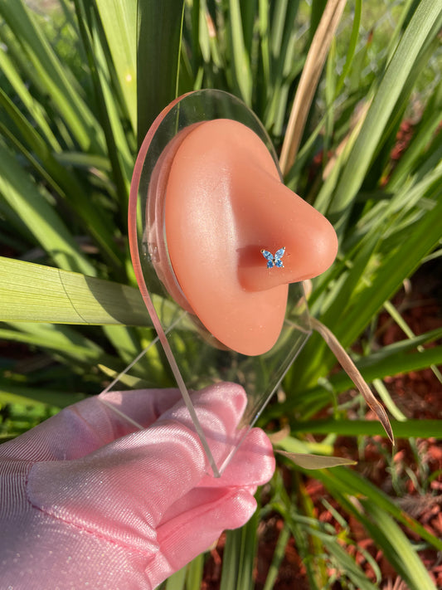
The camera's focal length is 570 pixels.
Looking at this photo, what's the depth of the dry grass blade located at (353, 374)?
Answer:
Roughly 196 millimetres
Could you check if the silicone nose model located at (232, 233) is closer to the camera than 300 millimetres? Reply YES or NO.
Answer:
YES
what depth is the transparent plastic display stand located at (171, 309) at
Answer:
Roughly 178 millimetres
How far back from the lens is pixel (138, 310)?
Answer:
Roughly 207 millimetres
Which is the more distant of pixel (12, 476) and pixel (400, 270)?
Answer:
Pixel (400, 270)
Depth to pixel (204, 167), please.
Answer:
Roughly 155 millimetres
